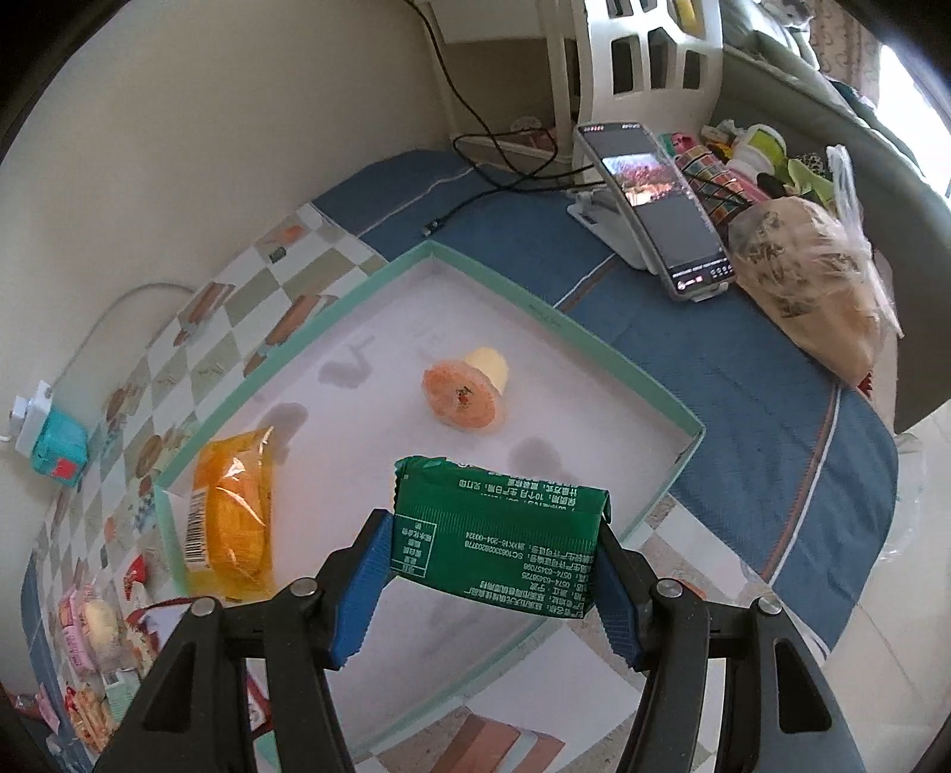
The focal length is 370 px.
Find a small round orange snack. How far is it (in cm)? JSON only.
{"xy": [463, 390], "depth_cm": 18.4}
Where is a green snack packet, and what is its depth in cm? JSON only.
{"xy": [474, 533], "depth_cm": 10.0}
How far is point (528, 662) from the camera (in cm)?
14.9
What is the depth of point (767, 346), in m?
0.206
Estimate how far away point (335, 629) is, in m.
0.064
